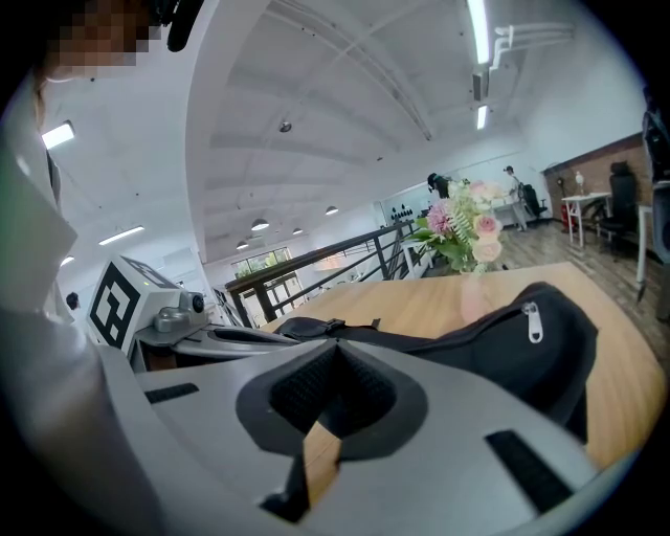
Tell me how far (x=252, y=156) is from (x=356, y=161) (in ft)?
10.913

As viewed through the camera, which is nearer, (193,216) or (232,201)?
(193,216)

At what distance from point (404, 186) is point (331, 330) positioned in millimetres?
5975

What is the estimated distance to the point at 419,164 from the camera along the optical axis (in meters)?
4.434

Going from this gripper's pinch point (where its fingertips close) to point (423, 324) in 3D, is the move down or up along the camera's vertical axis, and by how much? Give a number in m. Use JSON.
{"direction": "down", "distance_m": 0.113}

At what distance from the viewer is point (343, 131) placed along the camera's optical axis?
3.131 metres

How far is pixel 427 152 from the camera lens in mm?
4108

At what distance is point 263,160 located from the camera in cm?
315.5

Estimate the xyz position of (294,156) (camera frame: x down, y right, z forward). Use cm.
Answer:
(-269.3, -103.9, 346.8)

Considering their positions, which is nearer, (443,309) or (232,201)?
(443,309)

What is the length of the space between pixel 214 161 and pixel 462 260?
162.30 inches

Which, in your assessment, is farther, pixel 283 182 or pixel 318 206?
pixel 318 206

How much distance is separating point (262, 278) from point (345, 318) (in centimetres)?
56.0

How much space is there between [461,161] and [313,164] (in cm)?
452.5

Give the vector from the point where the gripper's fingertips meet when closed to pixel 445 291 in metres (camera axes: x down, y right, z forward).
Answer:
(0.047, 0.395, 0.384)

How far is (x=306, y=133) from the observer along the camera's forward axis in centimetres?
286.0

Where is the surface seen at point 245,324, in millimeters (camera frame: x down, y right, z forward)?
(340, -506, 782)

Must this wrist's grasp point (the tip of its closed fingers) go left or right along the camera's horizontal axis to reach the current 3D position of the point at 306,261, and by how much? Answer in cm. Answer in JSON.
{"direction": "left", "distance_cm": 20.3}

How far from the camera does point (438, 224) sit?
0.246 metres

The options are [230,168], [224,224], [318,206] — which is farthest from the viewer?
[318,206]

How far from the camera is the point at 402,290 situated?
25.09 inches

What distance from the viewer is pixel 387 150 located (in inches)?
174.69

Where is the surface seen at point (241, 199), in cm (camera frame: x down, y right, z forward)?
(-187.7, -277.7, 404.6)

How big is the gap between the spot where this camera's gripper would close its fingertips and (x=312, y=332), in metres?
0.175

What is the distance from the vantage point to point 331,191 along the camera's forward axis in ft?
19.650

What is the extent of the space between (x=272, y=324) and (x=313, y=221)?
6.004 meters

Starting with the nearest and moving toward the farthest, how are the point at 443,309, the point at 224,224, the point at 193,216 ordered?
the point at 443,309
the point at 193,216
the point at 224,224
